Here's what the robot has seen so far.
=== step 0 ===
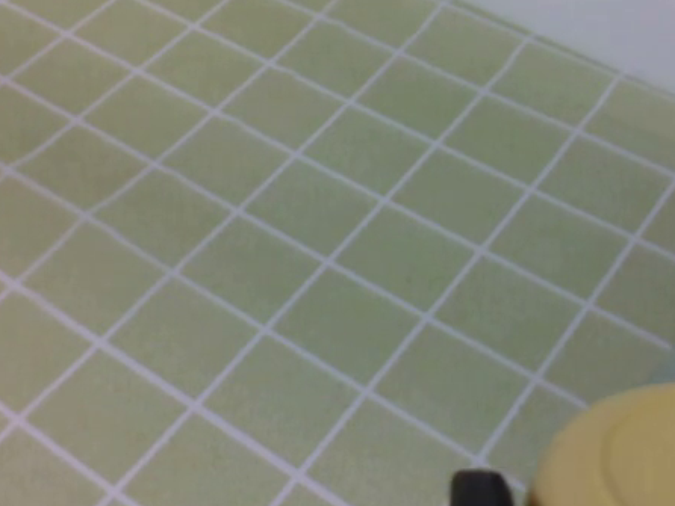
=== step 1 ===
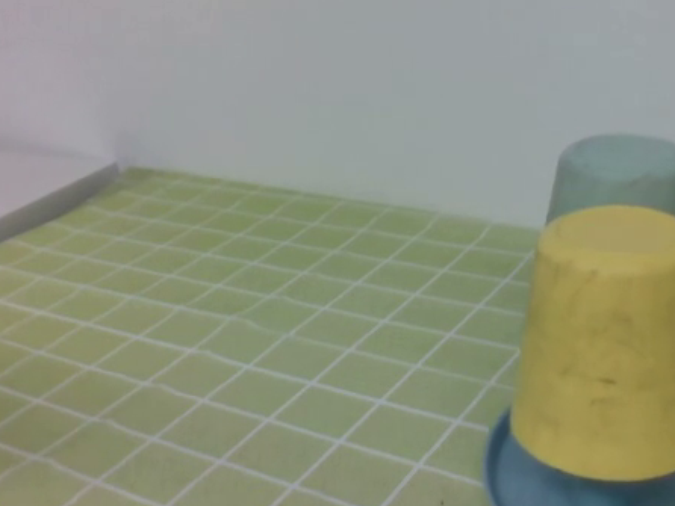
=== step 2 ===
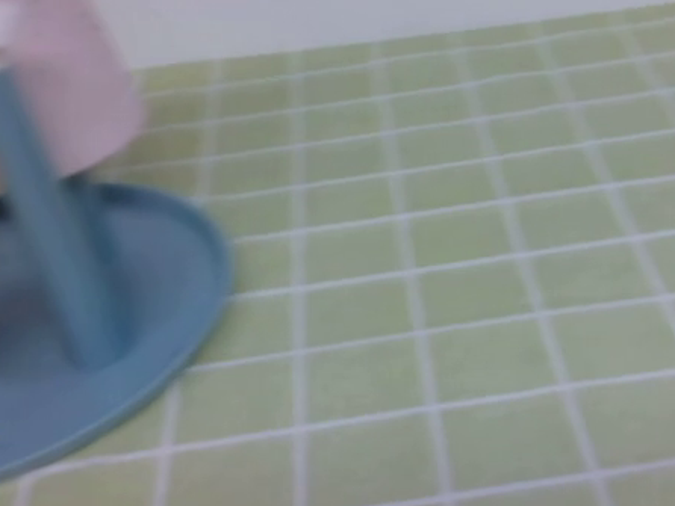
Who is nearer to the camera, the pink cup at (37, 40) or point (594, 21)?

pink cup at (37, 40)

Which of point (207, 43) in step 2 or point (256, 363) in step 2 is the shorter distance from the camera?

point (256, 363) in step 2

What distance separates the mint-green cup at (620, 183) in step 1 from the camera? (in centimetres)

37.4

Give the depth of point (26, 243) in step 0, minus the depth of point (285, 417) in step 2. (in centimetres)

7.5

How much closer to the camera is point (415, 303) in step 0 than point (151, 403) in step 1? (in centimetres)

17.4

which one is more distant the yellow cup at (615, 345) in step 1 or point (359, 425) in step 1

point (359, 425) in step 1

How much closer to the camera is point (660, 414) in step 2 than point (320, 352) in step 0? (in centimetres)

5.1

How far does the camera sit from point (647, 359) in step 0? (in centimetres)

34.8

